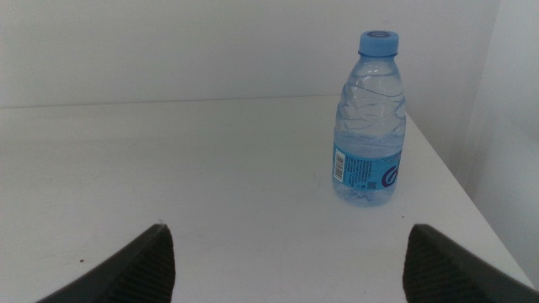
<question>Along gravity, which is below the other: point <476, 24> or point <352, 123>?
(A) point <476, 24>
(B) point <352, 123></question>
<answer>B</answer>
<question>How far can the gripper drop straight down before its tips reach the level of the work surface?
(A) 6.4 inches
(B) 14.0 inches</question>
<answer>A</answer>
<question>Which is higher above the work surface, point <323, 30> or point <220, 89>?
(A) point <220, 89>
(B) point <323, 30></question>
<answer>B</answer>
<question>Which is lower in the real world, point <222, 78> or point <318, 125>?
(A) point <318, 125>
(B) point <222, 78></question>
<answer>A</answer>
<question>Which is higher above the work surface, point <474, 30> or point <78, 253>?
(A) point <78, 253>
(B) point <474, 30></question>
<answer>B</answer>
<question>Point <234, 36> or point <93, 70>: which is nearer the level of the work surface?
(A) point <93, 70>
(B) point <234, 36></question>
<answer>A</answer>
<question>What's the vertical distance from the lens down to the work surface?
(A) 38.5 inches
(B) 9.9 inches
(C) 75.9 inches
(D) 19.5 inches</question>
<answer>B</answer>
